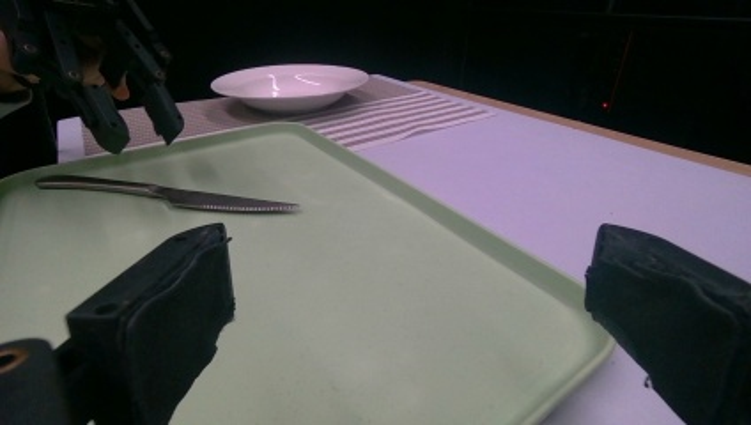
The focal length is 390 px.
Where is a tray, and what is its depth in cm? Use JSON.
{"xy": [372, 310], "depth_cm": 19.6}
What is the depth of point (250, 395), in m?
0.15
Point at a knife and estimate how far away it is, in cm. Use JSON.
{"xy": [208, 202], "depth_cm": 28.1}
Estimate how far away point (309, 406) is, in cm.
15.1
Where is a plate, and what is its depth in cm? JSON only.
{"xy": [289, 84], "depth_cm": 58.2}
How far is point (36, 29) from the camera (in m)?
0.24
